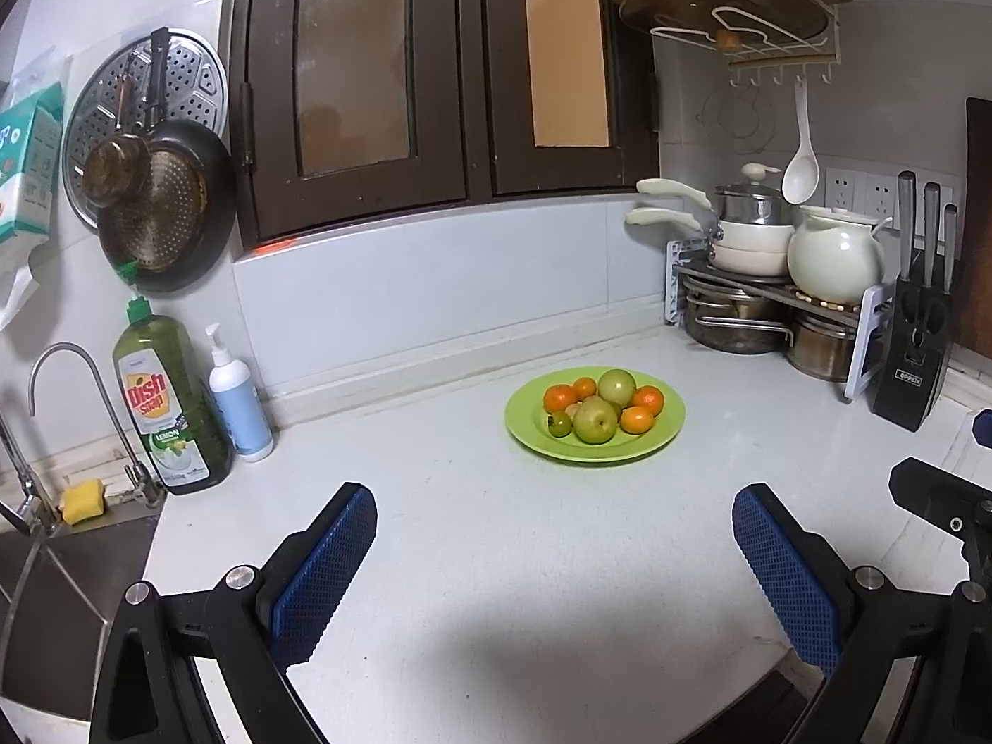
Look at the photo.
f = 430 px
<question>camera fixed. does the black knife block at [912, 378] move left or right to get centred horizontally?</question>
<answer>Left</answer>
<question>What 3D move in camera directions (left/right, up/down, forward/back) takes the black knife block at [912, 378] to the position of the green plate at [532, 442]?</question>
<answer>Left 19.9 inches, down 2.6 inches, forward 1.7 inches</answer>
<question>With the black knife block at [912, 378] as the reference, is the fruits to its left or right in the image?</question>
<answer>Left</answer>
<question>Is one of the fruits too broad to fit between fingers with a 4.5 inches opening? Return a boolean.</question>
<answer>False</answer>
